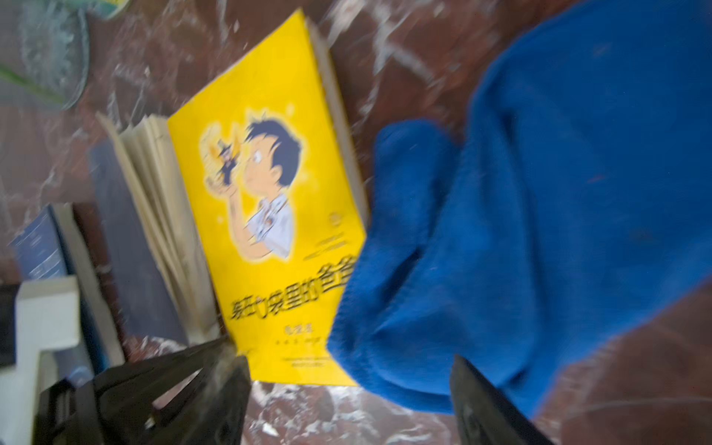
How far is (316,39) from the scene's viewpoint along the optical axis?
0.147m

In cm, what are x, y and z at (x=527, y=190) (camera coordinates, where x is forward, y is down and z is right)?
(12.7, -1.6, 9.1)

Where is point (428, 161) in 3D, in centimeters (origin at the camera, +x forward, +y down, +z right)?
(14.5, -3.3, 4.5)

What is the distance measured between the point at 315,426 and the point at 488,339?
0.170 meters

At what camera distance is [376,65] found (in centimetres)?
15.6

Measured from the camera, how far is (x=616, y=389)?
13.8cm

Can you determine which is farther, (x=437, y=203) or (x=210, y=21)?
(x=210, y=21)

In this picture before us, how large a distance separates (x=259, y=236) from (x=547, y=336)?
0.601ft

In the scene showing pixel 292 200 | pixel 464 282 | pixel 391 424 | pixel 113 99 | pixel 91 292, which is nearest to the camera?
pixel 464 282

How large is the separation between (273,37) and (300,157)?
0.216 feet

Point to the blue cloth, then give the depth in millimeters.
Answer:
[559,191], 122 millimeters

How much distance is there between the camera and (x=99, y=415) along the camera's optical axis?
14.4 cm

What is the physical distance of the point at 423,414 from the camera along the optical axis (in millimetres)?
179

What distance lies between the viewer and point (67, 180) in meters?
0.291

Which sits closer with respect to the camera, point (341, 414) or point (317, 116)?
point (317, 116)

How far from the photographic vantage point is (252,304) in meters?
0.200

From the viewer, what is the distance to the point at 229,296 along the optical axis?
0.210m

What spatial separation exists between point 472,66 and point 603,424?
204mm
